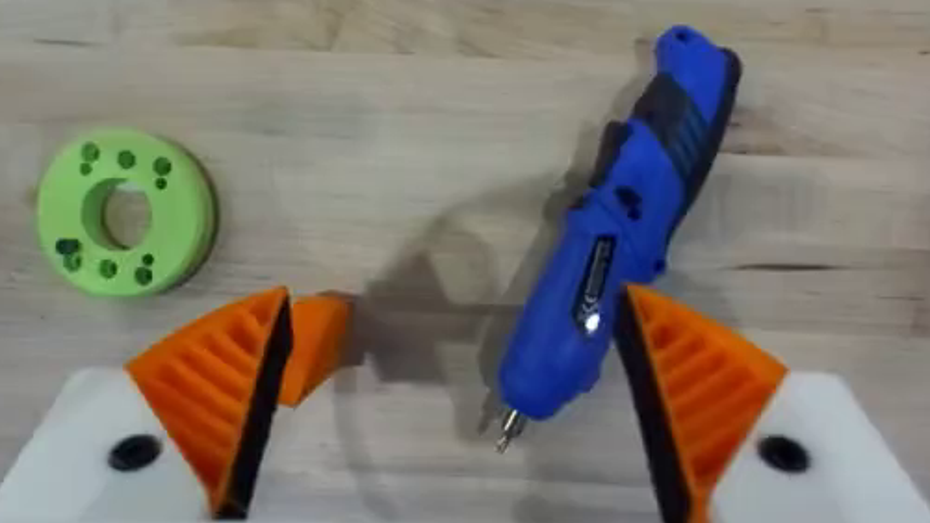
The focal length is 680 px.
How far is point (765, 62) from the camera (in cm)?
35.4
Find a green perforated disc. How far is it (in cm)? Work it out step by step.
Position in the image: (114, 158)
Edge pixels: (38, 212), (214, 212)
Span in pixels = 214 - 38 = 176 px
True span ≈ 9.0 cm
Distance = focal length × true span / span in pixels = 680 × 9.0 / 176 = 34.8 cm
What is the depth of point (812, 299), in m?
0.356
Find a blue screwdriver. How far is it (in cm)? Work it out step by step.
Position in the image: (659, 149)
Edge pixels: (533, 417), (708, 39)
Span in pixels = √((708 - 533)² + (417 - 39)²) = 417 px
True span ≈ 19.9 cm
Distance = focal length × true span / span in pixels = 680 × 19.9 / 417 = 32.5 cm
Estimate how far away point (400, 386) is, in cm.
36.7
